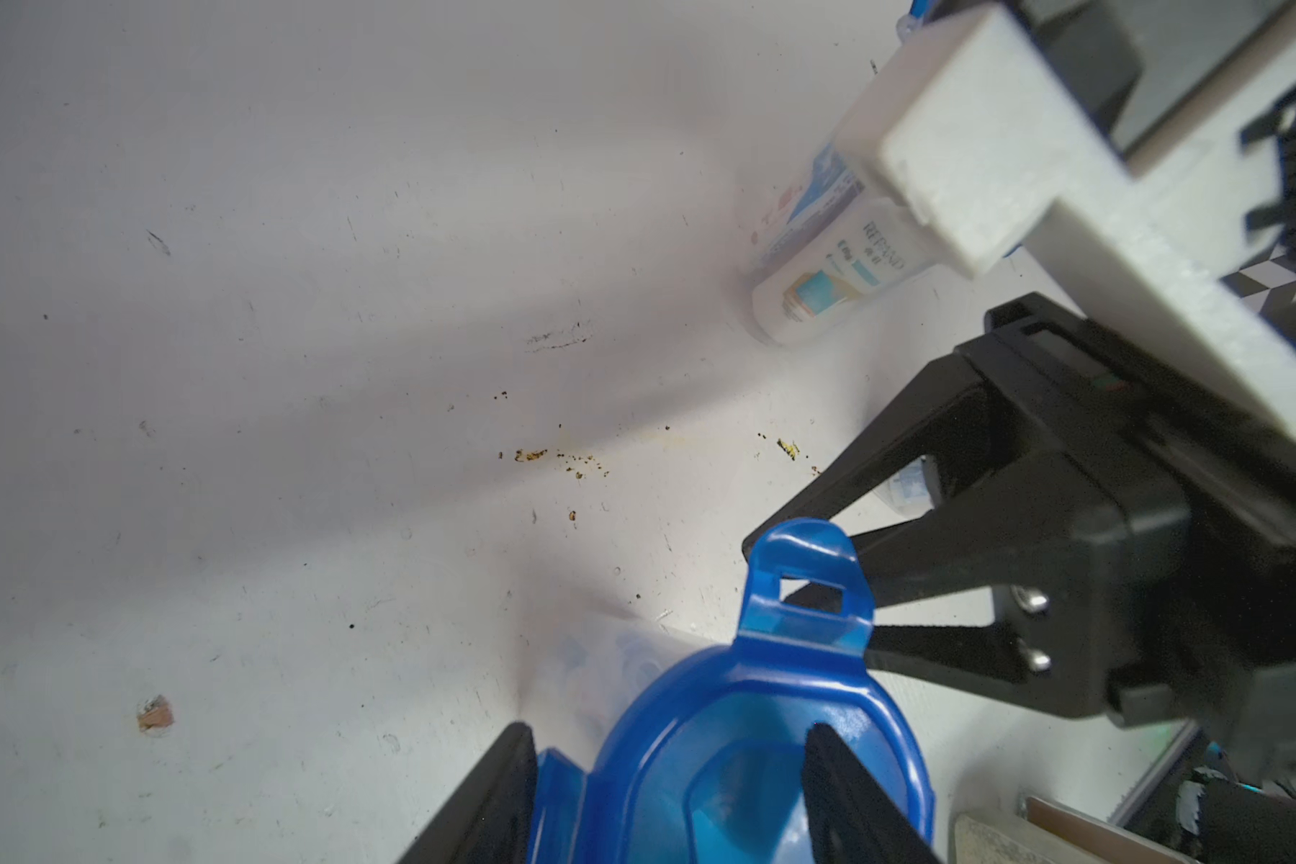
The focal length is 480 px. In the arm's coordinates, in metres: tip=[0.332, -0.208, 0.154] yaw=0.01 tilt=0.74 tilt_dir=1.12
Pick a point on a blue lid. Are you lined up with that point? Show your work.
Blue lid: at (688, 790)
Spot straight below the gripper: (648, 737)
Offset right in the image ≈ 0.006 m
Offset up in the image ≈ -0.009 m
Image right, in the arm's axes = (cos(yaw), sin(yaw)) = (cos(0.01), sin(0.01)) = (1.000, 0.010)
Image up, in the arm's axes = (-sin(yaw), cos(yaw)) = (-0.010, 1.000)
Move = offset right * image right + offset up * image up = 0.006 * (1.000, 0.010) + (-0.009) * (-0.010, 1.000) = (0.006, -0.009) m
Target = tip + move = (0.332, -0.208) + (0.006, -0.009) = (0.338, -0.217) m
Length of the move = sqrt(0.006^2 + (-0.009)^2) = 0.011 m
Lined up (within 0.02 m)? 0.011 < 0.02, so yes
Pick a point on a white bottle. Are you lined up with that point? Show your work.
White bottle: at (866, 253)
Spot straight below the gripper: (648, 737)
Offset right in the image ≈ 0.119 m
Offset up in the image ≈ 0.151 m
Image right, in the arm's axes = (cos(yaw), sin(yaw)) = (cos(0.01), sin(0.01)) = (1.000, 0.010)
Image up, in the arm's axes = (-sin(yaw), cos(yaw)) = (-0.010, 1.000)
Move = offset right * image right + offset up * image up = 0.119 * (1.000, 0.010) + 0.151 * (-0.010, 1.000) = (0.117, 0.152) m
Target = tip + move = (0.332, -0.208) + (0.117, 0.152) = (0.449, -0.056) m
Length of the move = sqrt(0.117^2 + 0.152^2) = 0.192 m
Lined up (within 0.02 m)? 0.192 >= 0.02, so no
